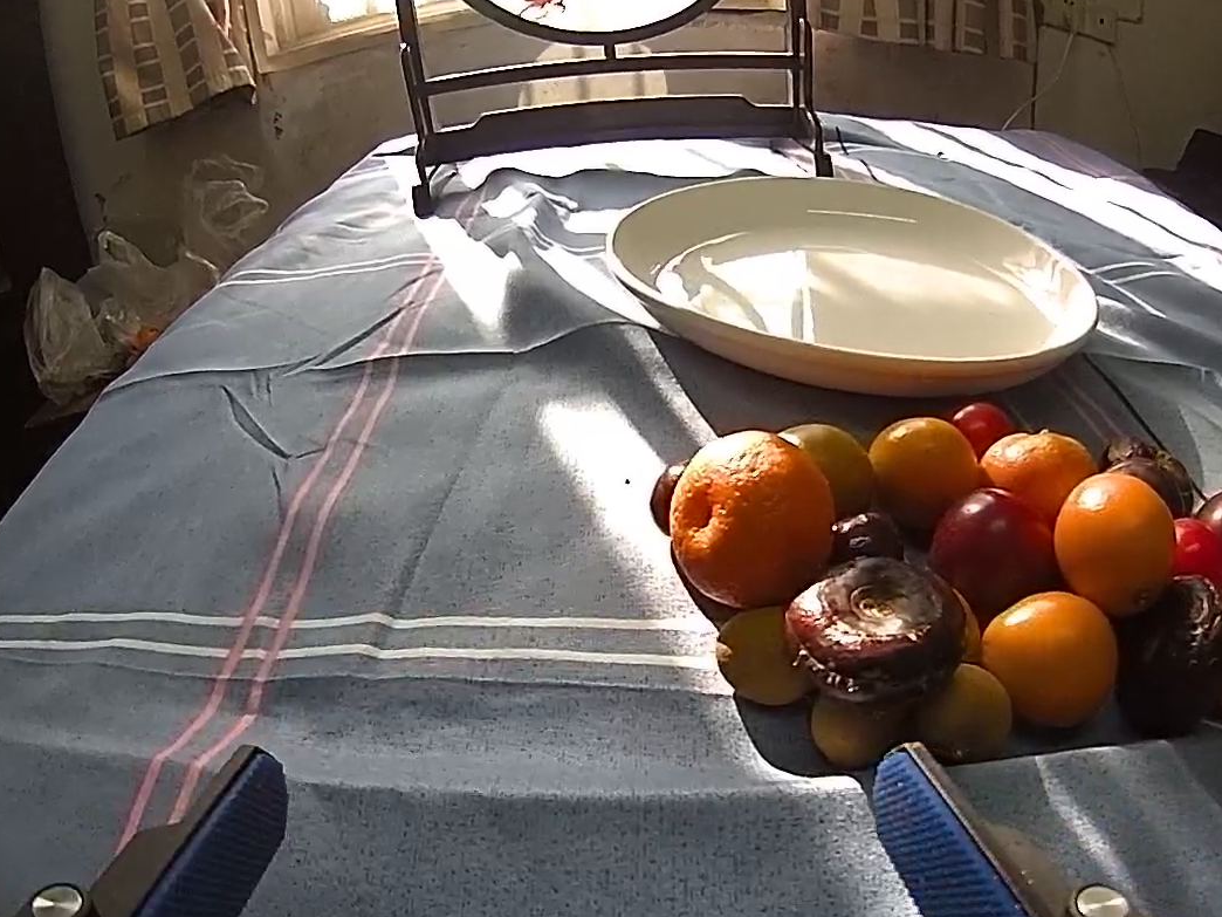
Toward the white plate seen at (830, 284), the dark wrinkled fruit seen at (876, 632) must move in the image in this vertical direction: up.
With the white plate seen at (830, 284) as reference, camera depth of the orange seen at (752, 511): closer.
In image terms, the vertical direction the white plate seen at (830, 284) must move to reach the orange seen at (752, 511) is down.
